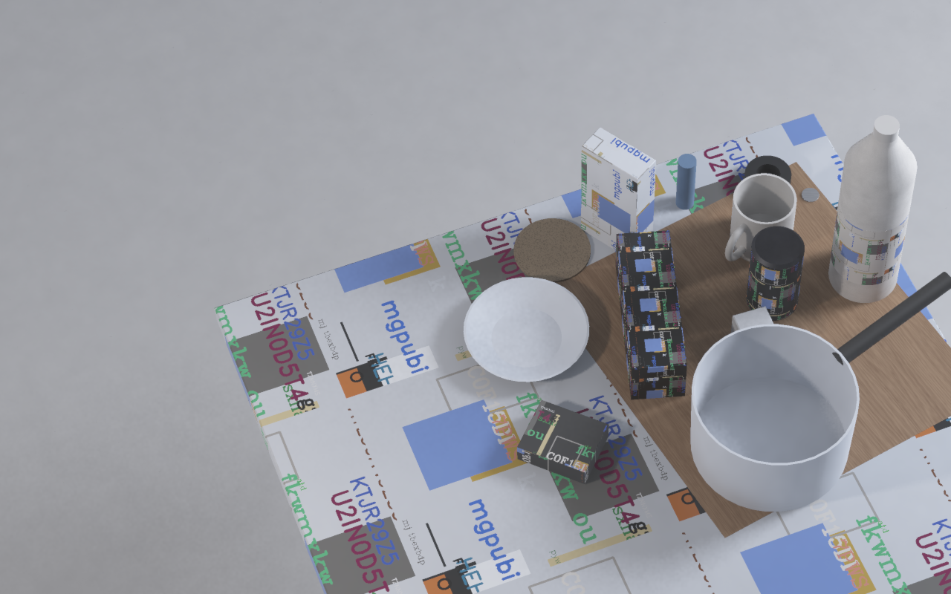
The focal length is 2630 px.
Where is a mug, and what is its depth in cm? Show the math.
Pixel: (758, 211)
Opposite edges: (732, 214), (793, 224)
Size in pixels = sqrt((793 - 732)^2 + (224 - 214)^2) = 62 px
Physical size ≈ 7.9 cm
Distance = focal length * physical size / size in pixels = 2630 * 7.9 / 62 = 335.1 cm
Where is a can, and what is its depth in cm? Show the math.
Pixel: (775, 271)
Opposite edges: (749, 270), (801, 276)
Size in pixels = sqrt((801 - 749)^2 + (276 - 270)^2) = 52 px
Physical size ≈ 6.4 cm
Distance = focal length * physical size / size in pixels = 2630 * 6.4 / 52 = 323.7 cm
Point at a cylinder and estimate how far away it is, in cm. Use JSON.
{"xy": [686, 181], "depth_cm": 339.5}
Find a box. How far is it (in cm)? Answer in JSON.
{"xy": [615, 188], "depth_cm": 330.2}
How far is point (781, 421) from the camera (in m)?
3.253
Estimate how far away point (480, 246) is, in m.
3.422
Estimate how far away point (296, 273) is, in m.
4.282
